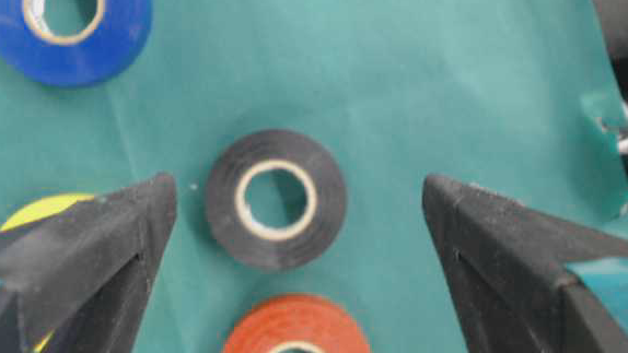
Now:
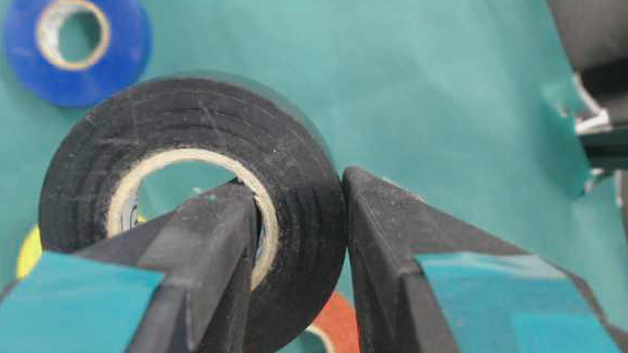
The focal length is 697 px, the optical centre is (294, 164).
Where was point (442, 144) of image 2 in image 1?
[468, 154]
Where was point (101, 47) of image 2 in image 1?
[94, 21]
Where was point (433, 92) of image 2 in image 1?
[462, 95]
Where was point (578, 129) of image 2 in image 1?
[620, 147]
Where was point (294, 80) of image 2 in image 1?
[310, 72]
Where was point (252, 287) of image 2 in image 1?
moved
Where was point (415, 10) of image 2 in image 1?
[448, 3]
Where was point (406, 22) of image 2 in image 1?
[437, 15]
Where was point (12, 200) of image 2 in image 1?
out of view
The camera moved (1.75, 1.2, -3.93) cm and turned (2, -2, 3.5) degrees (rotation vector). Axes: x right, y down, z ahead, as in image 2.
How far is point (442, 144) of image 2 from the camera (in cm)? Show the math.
Same point in image 1: (468, 154)
Lens distortion: small
With the camera's turn undone = (468, 154) rotated by (-2, 2, -3.5) degrees = (494, 167)
Disparity in x = 494 - 442 = 52 px
Pixels from centre = 494 - 294 = 200 px
Depth = (focal length · move right - pixels from centre · move ahead) / disparity = (697 · 1.75 - 200 · (-3.93)) / 52 = (1219.75 - (-786)) / 52 = 2005.75 / 52 = 38.6 cm
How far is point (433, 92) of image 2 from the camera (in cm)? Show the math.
Same point in image 1: (462, 95)
Lens distortion: small
With the camera's turn undone = (462, 95) rotated by (-2, 2, -3.5) degrees = (484, 108)
Disparity in x = 484 - 433 = 51 px
Pixels from centre = 484 - 294 = 190 px
Depth = (focal length · move right - pixels from centre · move ahead) / disparity = (697 · 1.75 - 190 · (-3.93)) / 51 = (1219.75 - (-746.7)) / 51 = 1966.45 / 51 = 38.6 cm
